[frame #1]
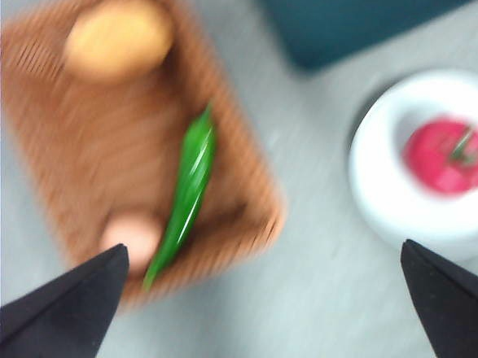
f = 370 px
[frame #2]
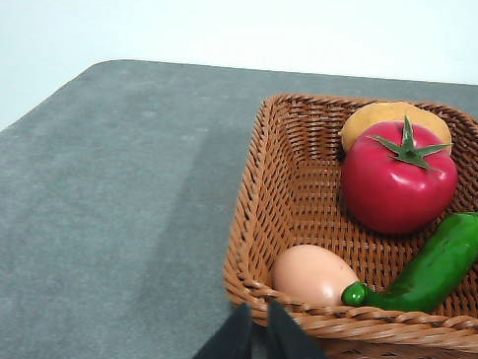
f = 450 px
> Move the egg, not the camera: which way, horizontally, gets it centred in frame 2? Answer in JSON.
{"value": "left"}
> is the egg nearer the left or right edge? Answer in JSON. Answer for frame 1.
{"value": "left"}
